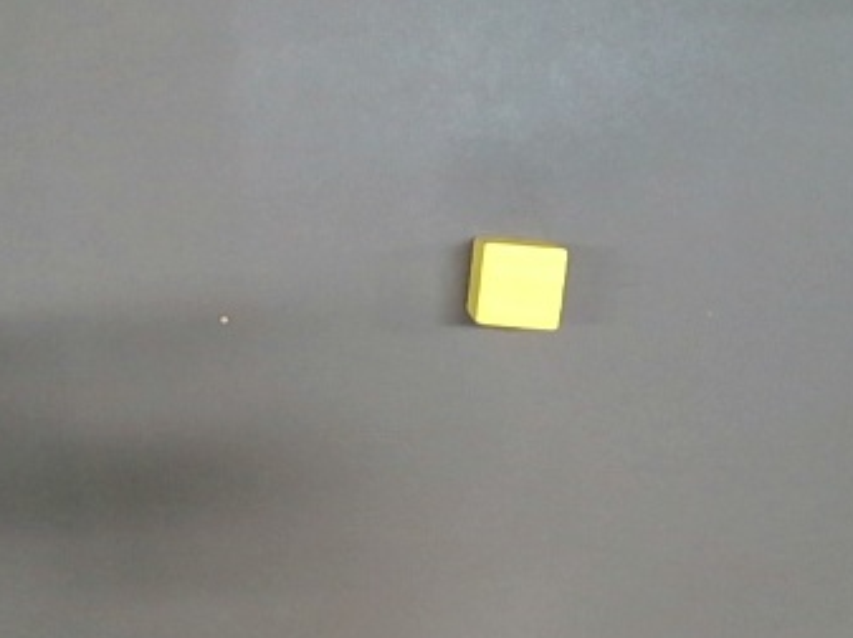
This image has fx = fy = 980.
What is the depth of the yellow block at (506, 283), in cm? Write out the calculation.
True size ~ 5.3 cm
Endpoints: (472, 280), (563, 288)
Size in the image = sqrt((563 - 472)**2 + (288 - 280)**2) = 91 px
Distance = focal length * true size / size in the image = 980 * 5.3 / 91 = 57.1 cm
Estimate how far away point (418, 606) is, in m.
0.675
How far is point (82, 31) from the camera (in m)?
0.596
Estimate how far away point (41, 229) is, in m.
0.622
